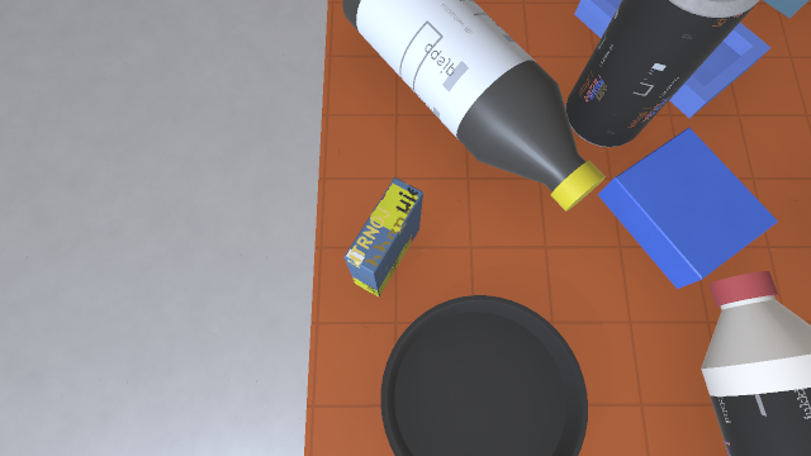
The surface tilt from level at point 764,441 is 58°.
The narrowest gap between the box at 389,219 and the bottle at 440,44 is 51 millimetres.
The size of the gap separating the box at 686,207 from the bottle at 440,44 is 9 millimetres.
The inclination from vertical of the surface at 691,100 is 1°.
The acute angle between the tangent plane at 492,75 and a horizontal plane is 13°.
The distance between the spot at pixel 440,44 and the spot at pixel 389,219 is 113 millimetres.
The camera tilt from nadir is 18°.
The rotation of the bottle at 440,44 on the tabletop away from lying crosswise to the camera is 51°.
